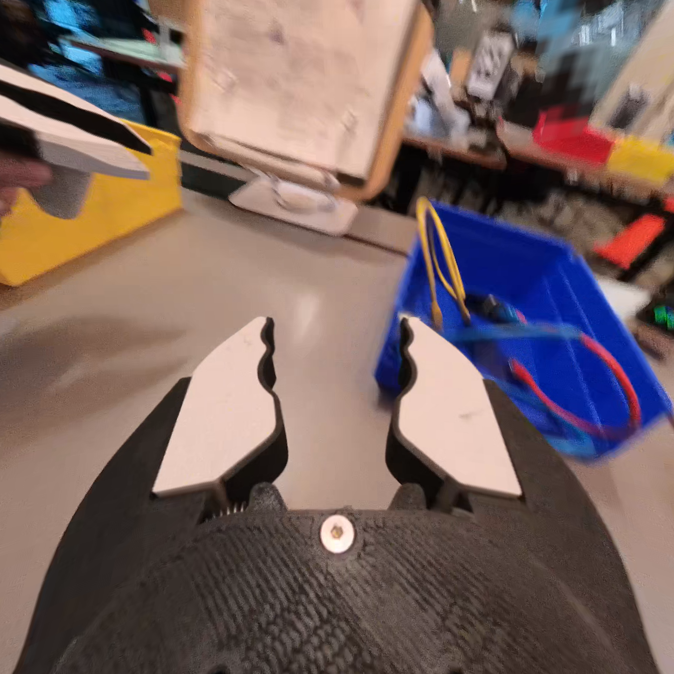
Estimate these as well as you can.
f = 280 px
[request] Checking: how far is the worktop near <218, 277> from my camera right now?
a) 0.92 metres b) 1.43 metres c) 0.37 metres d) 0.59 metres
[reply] c
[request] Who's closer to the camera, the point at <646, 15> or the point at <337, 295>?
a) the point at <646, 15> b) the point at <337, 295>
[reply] b
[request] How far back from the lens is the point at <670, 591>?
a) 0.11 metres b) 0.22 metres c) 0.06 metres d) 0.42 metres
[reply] b
